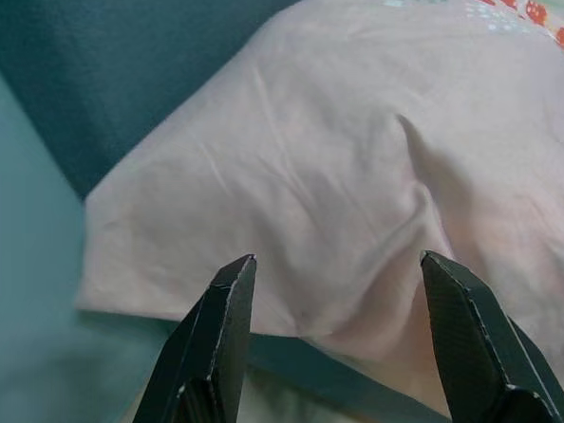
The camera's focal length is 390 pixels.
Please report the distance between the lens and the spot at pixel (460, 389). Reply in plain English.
The range from the camera to the spot at pixel (460, 389) is 82 millimeters.
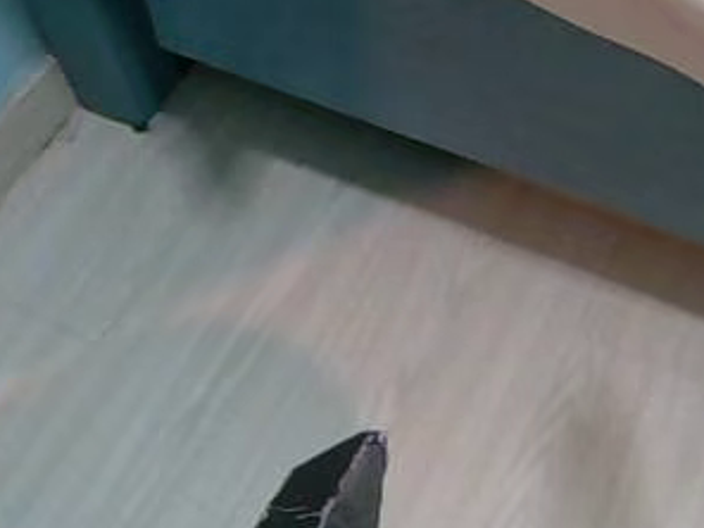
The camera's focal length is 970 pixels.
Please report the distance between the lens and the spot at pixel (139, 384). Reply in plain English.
The range from the camera to the spot at pixel (139, 384) is 794 millimeters.
